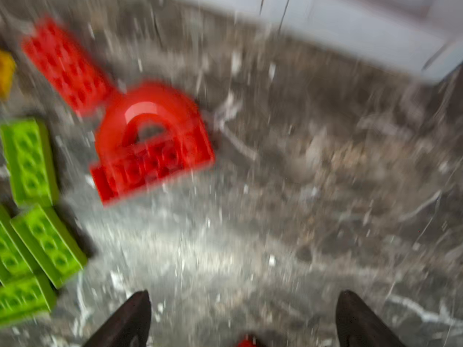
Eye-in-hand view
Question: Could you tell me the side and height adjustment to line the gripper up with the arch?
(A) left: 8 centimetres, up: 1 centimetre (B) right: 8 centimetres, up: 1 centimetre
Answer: A

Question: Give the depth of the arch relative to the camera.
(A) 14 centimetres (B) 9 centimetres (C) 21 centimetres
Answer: C

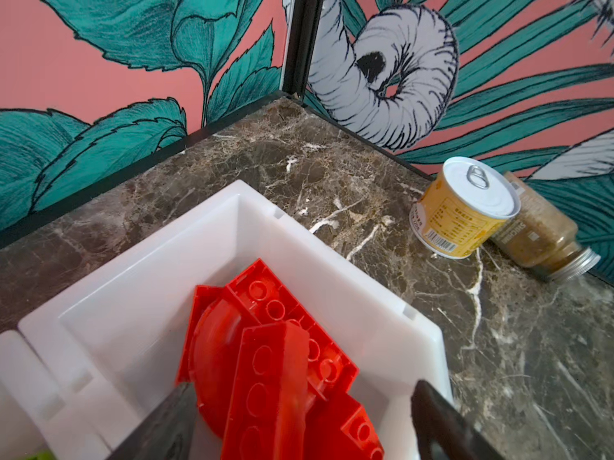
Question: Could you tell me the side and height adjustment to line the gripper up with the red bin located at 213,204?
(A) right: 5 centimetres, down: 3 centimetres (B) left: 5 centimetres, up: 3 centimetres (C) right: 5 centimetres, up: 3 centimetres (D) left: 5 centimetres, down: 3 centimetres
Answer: B

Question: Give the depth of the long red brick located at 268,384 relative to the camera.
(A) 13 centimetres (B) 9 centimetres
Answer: A

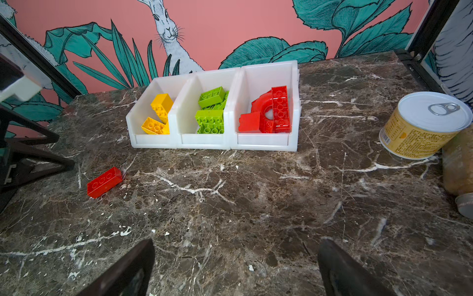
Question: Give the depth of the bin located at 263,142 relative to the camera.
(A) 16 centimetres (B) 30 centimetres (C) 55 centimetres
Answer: B

